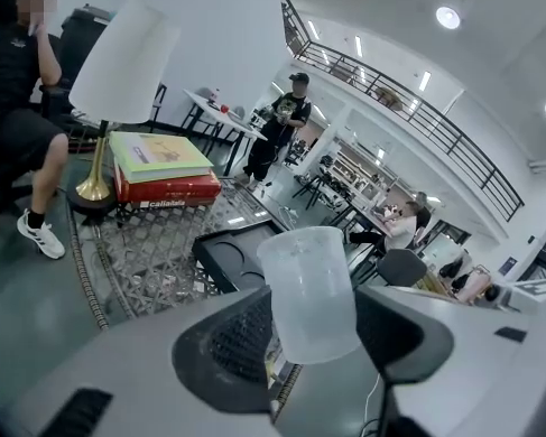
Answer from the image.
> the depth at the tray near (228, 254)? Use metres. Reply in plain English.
The picture puts the tray near (228, 254) at a depth of 0.40 m.
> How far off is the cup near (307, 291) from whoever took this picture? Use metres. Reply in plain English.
The distance from the camera to the cup near (307, 291) is 0.09 m.
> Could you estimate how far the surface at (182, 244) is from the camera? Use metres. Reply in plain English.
Looking through the camera, the surface at (182, 244) is about 0.39 m away.
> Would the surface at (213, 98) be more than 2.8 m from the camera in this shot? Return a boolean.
false
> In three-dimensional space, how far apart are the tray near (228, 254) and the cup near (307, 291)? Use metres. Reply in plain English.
The distance of the tray near (228, 254) from the cup near (307, 291) is about 0.34 m.
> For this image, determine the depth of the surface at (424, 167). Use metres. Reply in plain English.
In this image, the depth of the surface at (424, 167) is roughly 2.95 m.
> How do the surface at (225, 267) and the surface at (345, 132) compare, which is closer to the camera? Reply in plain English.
Checking the surface at (225, 267) against the surface at (345, 132), the one with less depth is the surface at (225, 267).
